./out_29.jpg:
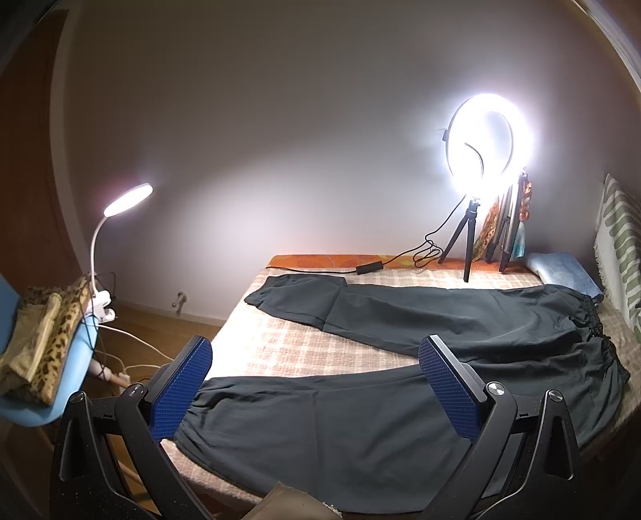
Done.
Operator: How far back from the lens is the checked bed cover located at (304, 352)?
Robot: 15.0 inches.
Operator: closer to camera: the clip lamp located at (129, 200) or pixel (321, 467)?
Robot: Pixel (321, 467).
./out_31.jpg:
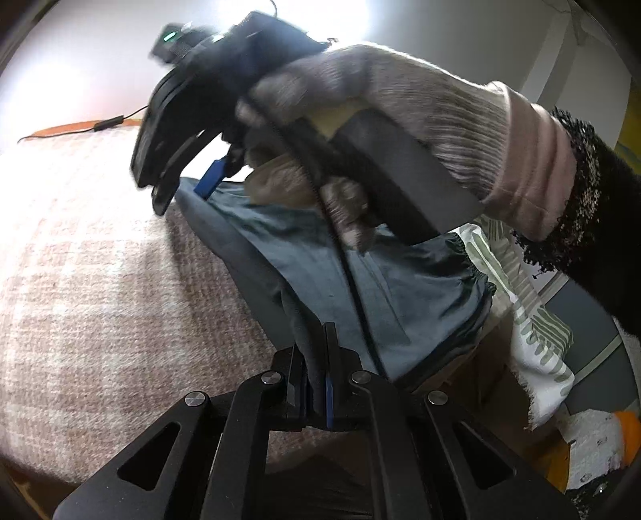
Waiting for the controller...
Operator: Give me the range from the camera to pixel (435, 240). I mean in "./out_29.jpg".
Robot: 24.6 inches.
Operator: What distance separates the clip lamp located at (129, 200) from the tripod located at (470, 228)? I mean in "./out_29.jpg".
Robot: 28.7 inches.
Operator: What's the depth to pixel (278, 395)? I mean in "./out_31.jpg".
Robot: 3.0 inches.
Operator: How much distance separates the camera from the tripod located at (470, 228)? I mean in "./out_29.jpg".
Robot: 20.8 inches.
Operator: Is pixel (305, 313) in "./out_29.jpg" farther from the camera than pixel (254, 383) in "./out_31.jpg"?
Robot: Yep.
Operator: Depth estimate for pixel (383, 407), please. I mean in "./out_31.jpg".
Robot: 2.5 inches.
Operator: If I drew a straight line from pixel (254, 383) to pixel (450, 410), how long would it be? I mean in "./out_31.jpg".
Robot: 2.6 inches.
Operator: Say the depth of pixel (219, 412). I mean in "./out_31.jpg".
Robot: 2.5 inches.
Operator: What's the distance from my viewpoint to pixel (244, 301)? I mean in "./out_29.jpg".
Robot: 20.1 inches.
